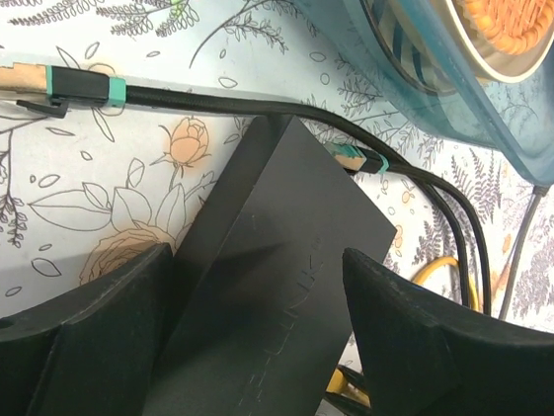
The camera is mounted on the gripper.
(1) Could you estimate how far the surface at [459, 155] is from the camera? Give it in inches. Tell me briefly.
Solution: From where the picture was taken, the surface at [459, 155] is about 12.0 inches away.
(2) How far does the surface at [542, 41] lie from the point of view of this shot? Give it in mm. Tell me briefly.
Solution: The camera sees the surface at [542, 41] at a depth of 224 millimetres.
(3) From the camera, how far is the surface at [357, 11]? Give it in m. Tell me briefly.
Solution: In camera coordinates, the surface at [357, 11] has a depth of 0.153 metres.
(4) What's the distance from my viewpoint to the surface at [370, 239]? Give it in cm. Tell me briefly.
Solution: The estimated depth of the surface at [370, 239] from the camera is 19.7 centimetres.
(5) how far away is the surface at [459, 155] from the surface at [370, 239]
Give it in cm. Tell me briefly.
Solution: Between the surface at [370, 239] and the surface at [459, 155], the distance is 15.3 centimetres.
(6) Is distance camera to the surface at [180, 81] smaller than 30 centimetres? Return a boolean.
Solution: true
